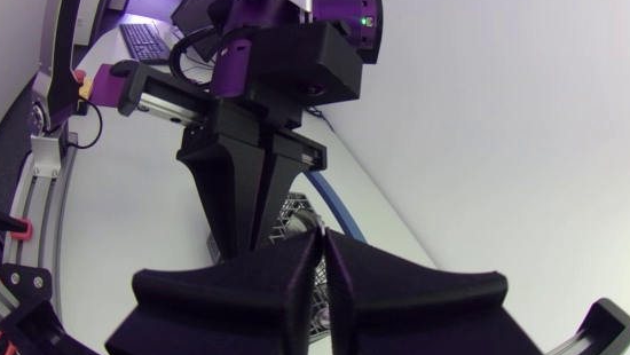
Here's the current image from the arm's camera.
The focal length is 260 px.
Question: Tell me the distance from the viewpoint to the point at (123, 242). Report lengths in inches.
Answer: 12.0 in

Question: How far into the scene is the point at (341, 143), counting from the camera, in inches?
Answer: 40.4 in

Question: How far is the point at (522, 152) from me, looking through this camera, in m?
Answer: 0.533 m

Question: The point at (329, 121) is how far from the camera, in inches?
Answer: 43.6 in

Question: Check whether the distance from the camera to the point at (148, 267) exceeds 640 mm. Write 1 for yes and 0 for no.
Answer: 0

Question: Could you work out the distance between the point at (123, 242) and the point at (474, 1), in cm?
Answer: 109.6 cm

